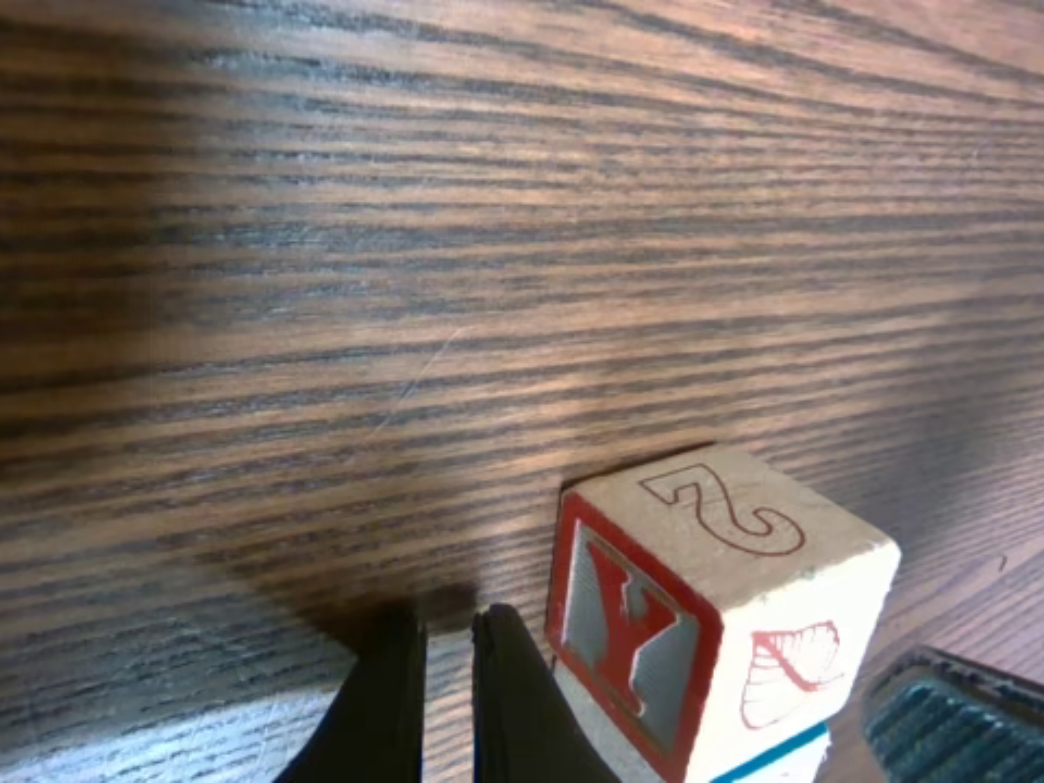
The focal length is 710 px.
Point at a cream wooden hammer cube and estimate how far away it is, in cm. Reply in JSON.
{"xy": [723, 575], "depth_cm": 8.1}
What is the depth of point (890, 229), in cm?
11.0
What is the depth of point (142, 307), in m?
0.064
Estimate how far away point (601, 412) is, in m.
0.096
